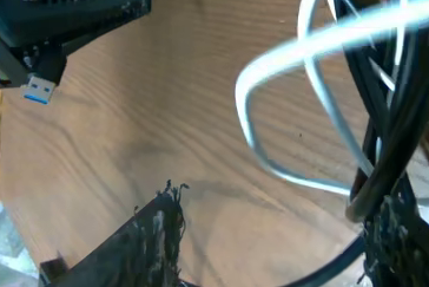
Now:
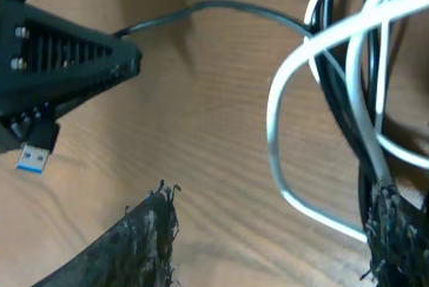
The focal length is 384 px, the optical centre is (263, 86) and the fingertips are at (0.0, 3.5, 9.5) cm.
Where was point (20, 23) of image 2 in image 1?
out of view
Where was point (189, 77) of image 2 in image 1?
[199, 18]
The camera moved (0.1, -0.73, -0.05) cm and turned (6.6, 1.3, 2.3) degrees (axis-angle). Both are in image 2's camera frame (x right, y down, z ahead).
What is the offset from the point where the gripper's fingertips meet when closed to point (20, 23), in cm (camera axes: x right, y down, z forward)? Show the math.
Match in image 1: out of view, so can't triangulate
Estimated depth ~ 20.5 cm
Right of the camera = (x - centre x) * depth / focal length = (20 - 263) * 20.5 / 384 = -13.0 cm
Down from the camera = (y - centre y) * depth / focal length = (23 - 86) * 20.5 / 384 = -3.4 cm
From the fingertips = (right, down, depth) - fingertips = (-13.0, -3.4, 20.5) - (0.0, 3.5, 9.5) = (-13.0, -6.9, 11.0) cm
Between the fingers? no
